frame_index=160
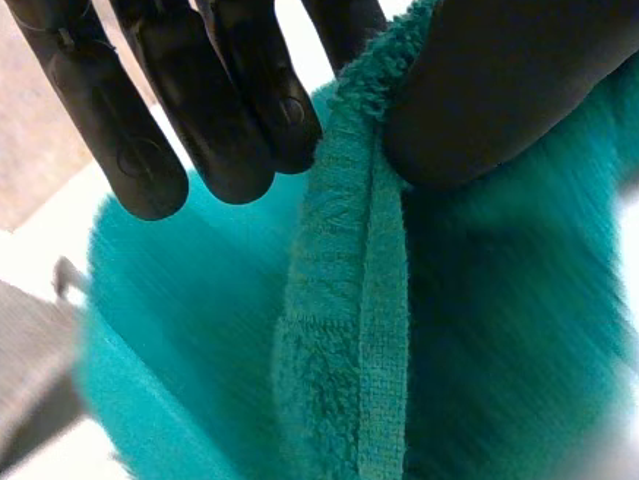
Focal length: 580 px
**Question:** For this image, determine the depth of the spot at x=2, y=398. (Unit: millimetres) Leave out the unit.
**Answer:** 203

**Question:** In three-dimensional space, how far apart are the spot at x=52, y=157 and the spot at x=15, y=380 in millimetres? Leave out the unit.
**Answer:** 407

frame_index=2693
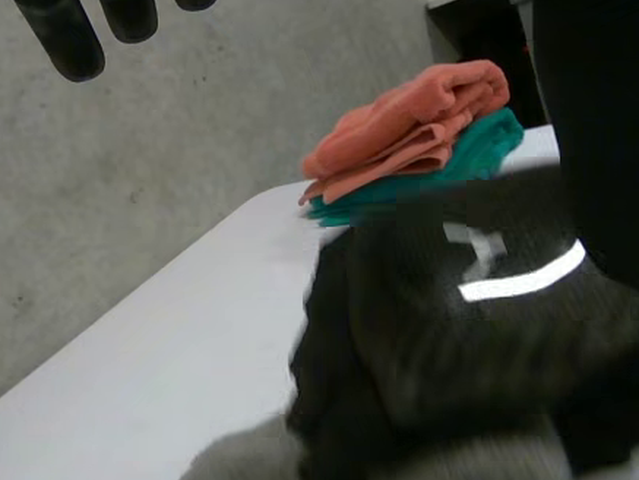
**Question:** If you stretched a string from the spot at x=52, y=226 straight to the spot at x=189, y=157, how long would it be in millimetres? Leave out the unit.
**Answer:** 250

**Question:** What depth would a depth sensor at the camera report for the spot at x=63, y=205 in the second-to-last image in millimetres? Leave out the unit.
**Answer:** 519

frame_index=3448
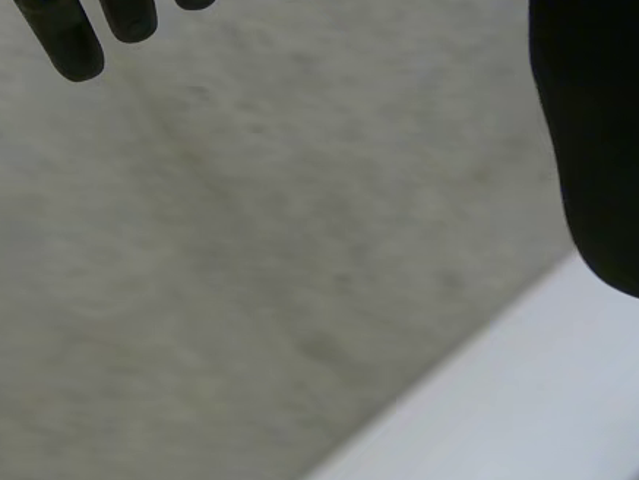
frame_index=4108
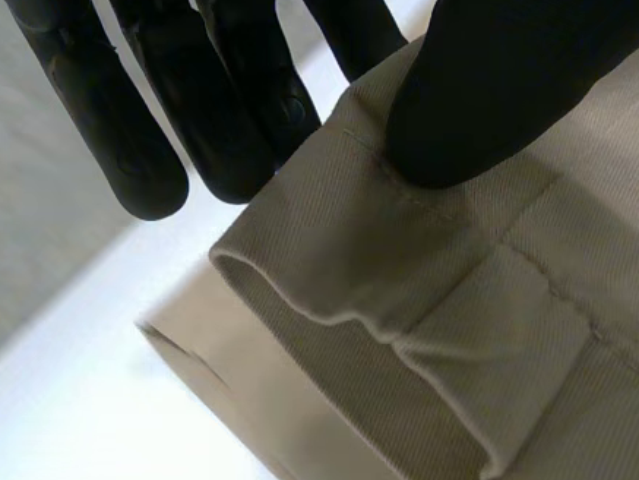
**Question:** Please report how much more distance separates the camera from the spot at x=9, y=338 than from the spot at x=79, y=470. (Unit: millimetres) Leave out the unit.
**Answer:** 274

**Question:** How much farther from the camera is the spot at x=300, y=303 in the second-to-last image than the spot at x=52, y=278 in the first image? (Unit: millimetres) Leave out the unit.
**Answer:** 409

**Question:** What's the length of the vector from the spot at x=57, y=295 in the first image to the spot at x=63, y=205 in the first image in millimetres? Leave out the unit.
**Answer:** 307

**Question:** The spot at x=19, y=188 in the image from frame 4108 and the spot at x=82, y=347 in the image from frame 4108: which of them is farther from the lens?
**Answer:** spot at x=19, y=188 in the image from frame 4108

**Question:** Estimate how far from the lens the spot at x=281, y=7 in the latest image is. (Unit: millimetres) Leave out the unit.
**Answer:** 669

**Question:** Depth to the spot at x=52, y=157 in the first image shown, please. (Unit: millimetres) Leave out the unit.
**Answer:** 560

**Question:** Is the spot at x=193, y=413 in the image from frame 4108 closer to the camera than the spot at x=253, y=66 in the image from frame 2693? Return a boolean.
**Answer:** true

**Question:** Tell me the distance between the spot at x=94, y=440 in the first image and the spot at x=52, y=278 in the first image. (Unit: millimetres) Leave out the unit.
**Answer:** 73

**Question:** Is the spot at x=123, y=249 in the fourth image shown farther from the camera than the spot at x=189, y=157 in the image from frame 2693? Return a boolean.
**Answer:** false

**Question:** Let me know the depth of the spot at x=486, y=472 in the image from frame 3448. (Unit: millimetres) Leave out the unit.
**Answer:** 442

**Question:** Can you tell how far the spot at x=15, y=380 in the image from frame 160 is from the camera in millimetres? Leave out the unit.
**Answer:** 208

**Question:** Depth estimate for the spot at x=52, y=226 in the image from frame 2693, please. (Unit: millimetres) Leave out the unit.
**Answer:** 687

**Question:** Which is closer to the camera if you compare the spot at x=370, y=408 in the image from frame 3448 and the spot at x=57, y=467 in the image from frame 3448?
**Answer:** spot at x=57, y=467 in the image from frame 3448

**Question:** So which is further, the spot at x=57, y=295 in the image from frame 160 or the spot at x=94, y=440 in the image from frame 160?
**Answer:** spot at x=57, y=295 in the image from frame 160

